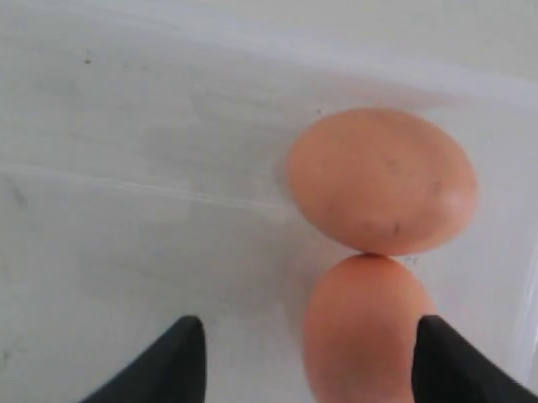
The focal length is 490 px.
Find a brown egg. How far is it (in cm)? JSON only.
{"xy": [380, 179], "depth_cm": 13.5}
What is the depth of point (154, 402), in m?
0.085
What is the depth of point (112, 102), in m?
0.159
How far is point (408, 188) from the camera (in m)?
0.135
